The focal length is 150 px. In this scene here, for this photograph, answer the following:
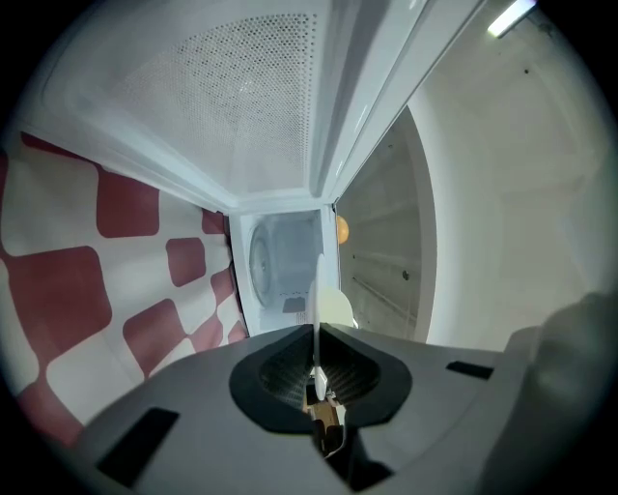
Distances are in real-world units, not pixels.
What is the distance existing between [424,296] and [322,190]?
67.11 inches

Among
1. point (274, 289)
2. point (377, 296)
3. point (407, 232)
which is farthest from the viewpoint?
point (377, 296)

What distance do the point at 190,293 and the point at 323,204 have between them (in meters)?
0.291

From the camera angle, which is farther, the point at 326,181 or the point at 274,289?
the point at 274,289

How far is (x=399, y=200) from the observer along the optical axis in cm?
315.6

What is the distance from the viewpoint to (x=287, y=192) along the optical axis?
24.0 cm

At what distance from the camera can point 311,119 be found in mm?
95

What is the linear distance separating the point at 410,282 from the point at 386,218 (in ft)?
6.042

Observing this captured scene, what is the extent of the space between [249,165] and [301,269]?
1.530 ft

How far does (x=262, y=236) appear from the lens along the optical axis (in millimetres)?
444

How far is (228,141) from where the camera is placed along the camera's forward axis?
0.105m

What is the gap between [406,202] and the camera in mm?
2939

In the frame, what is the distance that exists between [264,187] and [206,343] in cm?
27.9

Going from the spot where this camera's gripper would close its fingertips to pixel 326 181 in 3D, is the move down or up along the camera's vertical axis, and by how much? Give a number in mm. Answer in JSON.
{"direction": "up", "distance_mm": 148}

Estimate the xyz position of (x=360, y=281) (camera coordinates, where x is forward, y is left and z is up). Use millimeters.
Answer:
(5778, -2082, -1302)

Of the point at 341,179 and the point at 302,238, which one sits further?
the point at 302,238

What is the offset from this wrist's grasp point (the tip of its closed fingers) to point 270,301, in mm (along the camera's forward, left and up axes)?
(351, 139, -115)

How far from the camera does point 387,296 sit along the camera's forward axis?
396.7cm

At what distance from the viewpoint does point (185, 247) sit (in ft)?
0.604

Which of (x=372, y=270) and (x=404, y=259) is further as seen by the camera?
(x=372, y=270)

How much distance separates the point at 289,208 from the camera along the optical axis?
0.301 metres

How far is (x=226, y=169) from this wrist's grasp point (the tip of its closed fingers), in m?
0.188

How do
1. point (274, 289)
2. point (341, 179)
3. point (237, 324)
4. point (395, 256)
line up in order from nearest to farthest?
point (341, 179) < point (237, 324) < point (274, 289) < point (395, 256)

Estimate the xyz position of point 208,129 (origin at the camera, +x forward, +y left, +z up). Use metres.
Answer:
(0.084, 0.084, 0.100)

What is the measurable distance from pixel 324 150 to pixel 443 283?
1.752m

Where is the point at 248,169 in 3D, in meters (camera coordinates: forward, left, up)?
(0.158, 0.075, 0.099)

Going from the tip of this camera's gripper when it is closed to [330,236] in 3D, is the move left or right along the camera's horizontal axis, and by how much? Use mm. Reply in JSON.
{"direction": "right", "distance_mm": 37}
